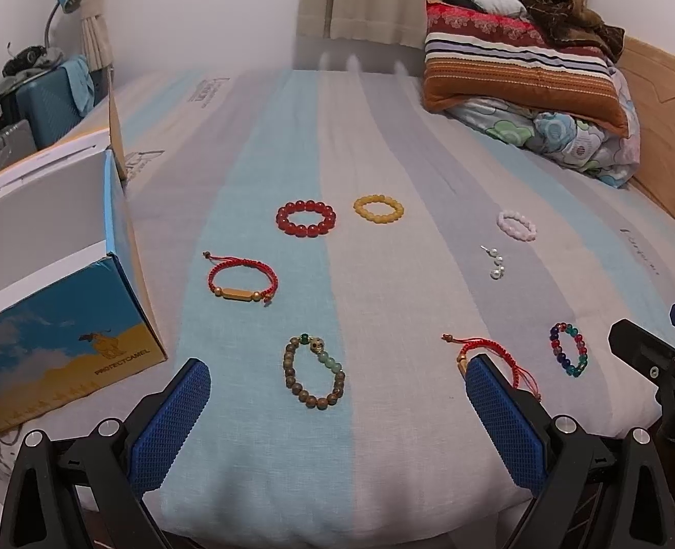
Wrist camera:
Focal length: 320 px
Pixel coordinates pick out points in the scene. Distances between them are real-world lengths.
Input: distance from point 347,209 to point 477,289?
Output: 19.8 cm or so.
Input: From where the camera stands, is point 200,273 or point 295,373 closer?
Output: Pretty sure it's point 295,373.
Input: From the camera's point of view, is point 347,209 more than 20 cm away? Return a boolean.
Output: true
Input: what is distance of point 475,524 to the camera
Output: Close to 17.2 cm.
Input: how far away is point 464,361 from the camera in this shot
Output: I'd say 25.8 cm.
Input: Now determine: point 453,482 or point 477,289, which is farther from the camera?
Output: Point 477,289 is the farther one.
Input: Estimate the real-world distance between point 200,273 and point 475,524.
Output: Looks like 35.0 cm.
